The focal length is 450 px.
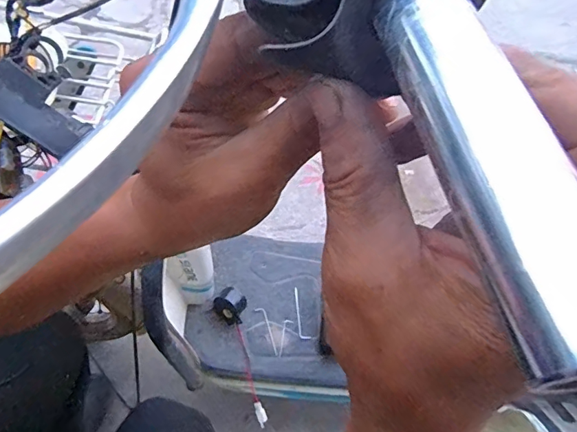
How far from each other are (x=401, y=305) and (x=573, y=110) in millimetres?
65

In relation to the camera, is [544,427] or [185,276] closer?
[185,276]

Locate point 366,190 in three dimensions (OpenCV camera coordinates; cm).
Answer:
(2.2, -0.8, 14.0)

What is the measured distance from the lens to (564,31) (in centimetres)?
192.9

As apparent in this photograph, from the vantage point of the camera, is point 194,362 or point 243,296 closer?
point 194,362

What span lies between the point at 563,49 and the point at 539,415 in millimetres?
1569

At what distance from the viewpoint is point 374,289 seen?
13.9 centimetres

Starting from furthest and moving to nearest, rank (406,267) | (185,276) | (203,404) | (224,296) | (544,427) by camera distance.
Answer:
(203,404), (544,427), (224,296), (185,276), (406,267)

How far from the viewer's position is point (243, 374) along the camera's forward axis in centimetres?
75.8

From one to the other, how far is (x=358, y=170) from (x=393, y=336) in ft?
0.163

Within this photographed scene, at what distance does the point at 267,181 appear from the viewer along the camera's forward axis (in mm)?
179

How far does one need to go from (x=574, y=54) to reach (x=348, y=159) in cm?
208.7

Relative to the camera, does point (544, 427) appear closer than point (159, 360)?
Yes

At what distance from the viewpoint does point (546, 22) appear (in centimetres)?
195.9

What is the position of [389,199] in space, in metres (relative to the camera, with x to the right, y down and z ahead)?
(0.029, -0.005, 0.141)

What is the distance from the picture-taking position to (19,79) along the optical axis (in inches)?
11.17

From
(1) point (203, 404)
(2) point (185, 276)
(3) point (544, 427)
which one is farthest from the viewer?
(1) point (203, 404)

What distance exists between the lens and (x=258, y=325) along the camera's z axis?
2.628 feet

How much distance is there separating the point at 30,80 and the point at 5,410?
0.452m

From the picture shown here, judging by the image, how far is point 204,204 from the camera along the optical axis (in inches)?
7.31

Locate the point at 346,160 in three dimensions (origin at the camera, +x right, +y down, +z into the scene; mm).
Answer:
(16, -17, 139)

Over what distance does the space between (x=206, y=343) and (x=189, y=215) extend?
1.968ft

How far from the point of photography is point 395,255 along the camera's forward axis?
0.140 metres
